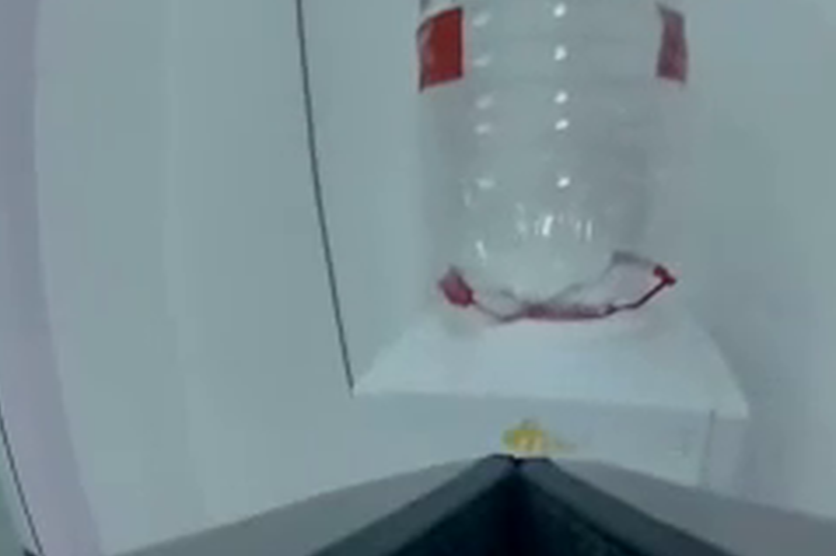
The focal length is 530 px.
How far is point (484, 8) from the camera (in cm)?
39.6
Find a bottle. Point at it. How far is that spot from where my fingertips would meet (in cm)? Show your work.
Where the fingertips would meet: at (529, 445), depth: about 11.0 cm
Bottle: at (550, 22), depth: about 39.3 cm
Ahead = object depth - fingertip depth = 39.3 - 11.0 = 28.3 cm
Right of the fingertips: about 3.6 cm
Down from the fingertips: about -19.2 cm
Straight-line distance = sqrt(ahead^2 + right^2 + down^2) = sqrt(28.3^2 + 3.6^2 + (-19.2)^2) = 34.4 cm
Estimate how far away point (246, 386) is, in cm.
71.9
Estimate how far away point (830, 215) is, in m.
0.580
